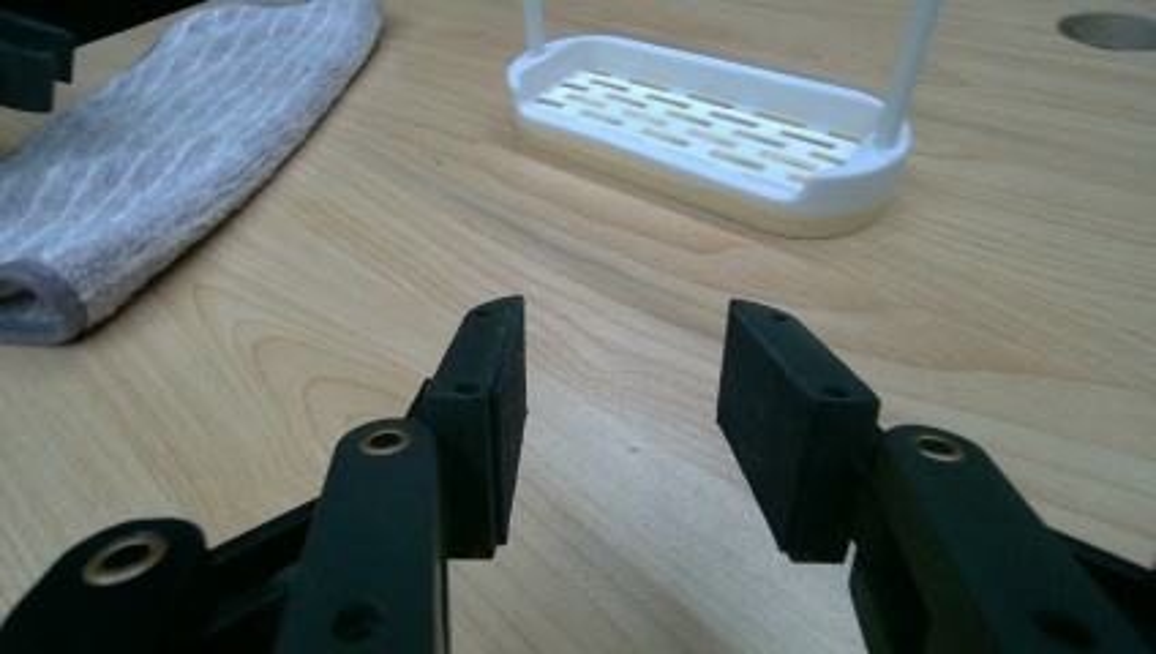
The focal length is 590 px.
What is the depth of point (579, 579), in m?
0.135
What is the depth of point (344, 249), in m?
0.226
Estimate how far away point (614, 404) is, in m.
0.166
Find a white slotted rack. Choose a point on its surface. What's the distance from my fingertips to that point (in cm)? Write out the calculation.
Where the fingertips would meet: pixel (623, 361), depth ≈ 11.2 cm
White slotted rack: pixel (710, 129), depth ≈ 23.9 cm
Forward = object depth - fingertip depth = 23.9 - 11.2 = 12.7 cm
Right of the fingertips ≈ 4.5 cm
Down from the fingertips ≈ -8.6 cm
Total distance = √(forward² + right² + down²) = √(12.7² + 4.5² + (-8.6)²) = 16.0 cm
